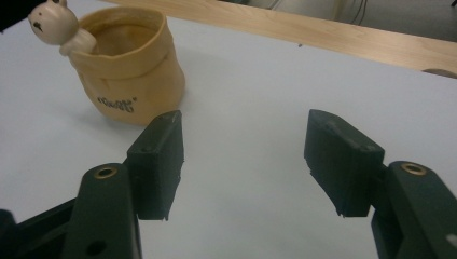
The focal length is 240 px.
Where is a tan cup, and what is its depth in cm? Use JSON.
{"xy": [130, 73], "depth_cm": 16.6}
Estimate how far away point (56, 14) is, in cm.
14.4
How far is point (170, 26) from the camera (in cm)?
31.6
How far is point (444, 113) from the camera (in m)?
0.199
